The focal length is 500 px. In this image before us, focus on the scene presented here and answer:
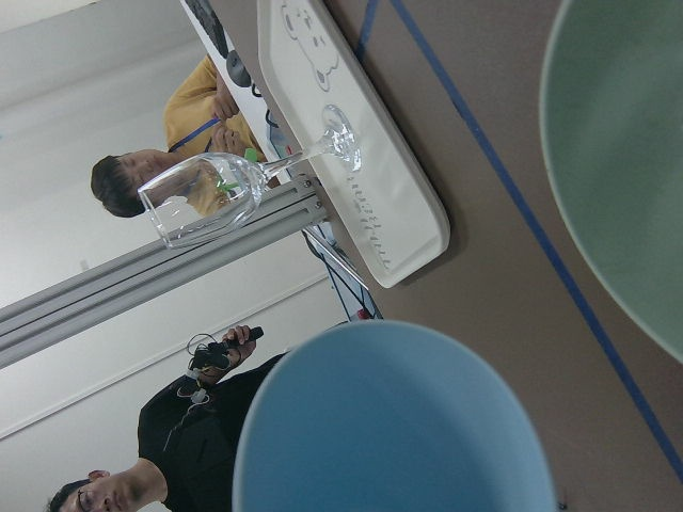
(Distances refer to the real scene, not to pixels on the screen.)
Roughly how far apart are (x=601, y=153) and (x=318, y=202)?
51.4 centimetres

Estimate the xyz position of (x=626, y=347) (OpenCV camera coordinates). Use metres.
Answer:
(0.150, 0.047, 0.261)

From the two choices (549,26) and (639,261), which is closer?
(639,261)

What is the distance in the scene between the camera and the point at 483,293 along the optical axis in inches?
14.90

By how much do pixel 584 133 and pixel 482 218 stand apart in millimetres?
170

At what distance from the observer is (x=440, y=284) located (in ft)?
1.453

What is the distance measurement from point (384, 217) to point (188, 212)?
0.185 m

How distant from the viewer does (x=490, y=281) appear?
1.180 ft

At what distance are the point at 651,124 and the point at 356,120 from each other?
300 mm

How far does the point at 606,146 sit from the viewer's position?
0.545 feet

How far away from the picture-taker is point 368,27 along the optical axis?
352 mm

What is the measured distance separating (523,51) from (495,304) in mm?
191

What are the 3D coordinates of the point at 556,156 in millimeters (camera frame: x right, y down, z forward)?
(71, -34, 164)

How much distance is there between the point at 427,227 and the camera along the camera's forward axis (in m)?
0.410

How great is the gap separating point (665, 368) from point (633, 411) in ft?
0.163

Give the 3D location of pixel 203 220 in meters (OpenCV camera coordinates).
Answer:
(-0.123, -0.034, 0.439)

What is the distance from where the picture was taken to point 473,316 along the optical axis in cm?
41.1

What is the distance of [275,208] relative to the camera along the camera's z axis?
2.149 ft

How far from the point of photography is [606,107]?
160 mm

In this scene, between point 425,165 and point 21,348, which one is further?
point 21,348

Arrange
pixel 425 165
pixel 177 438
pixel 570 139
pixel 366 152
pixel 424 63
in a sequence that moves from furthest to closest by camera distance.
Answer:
1. pixel 177 438
2. pixel 366 152
3. pixel 425 165
4. pixel 424 63
5. pixel 570 139

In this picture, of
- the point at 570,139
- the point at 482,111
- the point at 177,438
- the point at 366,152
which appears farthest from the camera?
the point at 177,438

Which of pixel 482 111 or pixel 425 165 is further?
pixel 425 165
